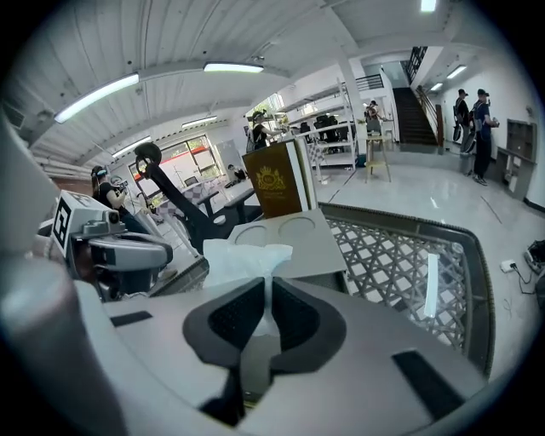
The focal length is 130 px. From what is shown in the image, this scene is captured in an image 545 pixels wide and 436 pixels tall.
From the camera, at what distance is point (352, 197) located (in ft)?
5.180

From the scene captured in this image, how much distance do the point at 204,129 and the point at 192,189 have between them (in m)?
4.549

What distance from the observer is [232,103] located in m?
3.194

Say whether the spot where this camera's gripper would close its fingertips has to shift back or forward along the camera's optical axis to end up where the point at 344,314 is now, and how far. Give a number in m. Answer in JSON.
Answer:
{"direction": "back", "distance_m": 0.054}

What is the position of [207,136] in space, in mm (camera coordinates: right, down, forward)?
(-2519, -3114, 4330)

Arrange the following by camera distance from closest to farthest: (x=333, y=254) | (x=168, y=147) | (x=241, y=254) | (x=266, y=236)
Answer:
(x=241, y=254)
(x=333, y=254)
(x=266, y=236)
(x=168, y=147)

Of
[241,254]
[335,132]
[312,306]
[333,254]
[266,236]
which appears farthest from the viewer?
[335,132]

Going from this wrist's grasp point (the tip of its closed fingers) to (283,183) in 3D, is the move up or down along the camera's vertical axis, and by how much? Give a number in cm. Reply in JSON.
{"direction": "up", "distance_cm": 13.0}

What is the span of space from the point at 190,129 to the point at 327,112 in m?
4.754

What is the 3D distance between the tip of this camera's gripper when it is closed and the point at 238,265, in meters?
0.027

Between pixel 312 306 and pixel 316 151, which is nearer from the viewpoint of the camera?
pixel 312 306

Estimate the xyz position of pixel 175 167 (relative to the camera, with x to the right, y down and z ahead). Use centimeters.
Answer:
(-357.6, -180.3, 403.0)

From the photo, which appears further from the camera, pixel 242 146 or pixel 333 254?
pixel 242 146

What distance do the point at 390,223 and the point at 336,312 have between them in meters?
0.324

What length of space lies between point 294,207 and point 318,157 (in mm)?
2223

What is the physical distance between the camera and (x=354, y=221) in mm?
311

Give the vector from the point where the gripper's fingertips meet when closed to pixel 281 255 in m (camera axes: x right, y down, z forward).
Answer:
(0.017, -0.015, 0.012)

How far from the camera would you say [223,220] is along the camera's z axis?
95.9 centimetres

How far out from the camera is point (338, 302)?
0.064 metres

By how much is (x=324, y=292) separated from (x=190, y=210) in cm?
85.4

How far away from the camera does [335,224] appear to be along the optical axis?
333 millimetres

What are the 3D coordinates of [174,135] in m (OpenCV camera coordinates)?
(-3.619, -2.972, 3.677)

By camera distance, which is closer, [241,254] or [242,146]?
[241,254]

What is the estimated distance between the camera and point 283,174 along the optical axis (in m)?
0.295

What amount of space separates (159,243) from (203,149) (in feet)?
18.591

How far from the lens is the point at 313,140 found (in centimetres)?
311.4

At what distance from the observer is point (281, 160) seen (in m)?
0.276
